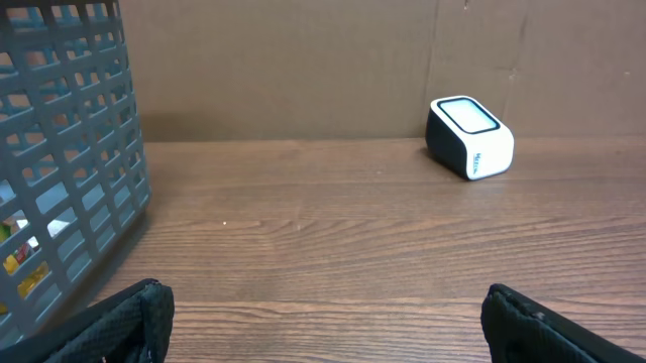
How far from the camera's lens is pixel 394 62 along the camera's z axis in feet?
1.838

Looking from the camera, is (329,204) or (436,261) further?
(329,204)

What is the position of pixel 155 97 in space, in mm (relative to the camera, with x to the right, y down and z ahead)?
(-318, -161, 617)

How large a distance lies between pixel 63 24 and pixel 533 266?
459 mm

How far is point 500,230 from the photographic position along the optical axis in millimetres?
380

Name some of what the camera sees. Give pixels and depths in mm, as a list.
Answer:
- scanner [471, 136]: 462 mm
- grey basket wall [70, 160]: 255 mm

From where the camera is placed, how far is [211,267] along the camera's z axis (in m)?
0.338

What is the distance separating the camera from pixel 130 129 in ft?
1.071

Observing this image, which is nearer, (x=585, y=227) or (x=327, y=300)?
(x=327, y=300)

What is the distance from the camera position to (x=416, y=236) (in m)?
0.375

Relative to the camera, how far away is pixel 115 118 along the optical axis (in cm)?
30.0

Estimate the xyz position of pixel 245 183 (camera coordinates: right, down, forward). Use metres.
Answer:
(-0.117, 0.001, 0.489)

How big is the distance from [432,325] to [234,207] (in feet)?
0.908

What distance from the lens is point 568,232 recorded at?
0.373m

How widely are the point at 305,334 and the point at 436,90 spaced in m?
0.476

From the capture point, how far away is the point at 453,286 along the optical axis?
311 mm

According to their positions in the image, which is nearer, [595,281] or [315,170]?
[595,281]

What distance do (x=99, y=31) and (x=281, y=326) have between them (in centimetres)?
29.1
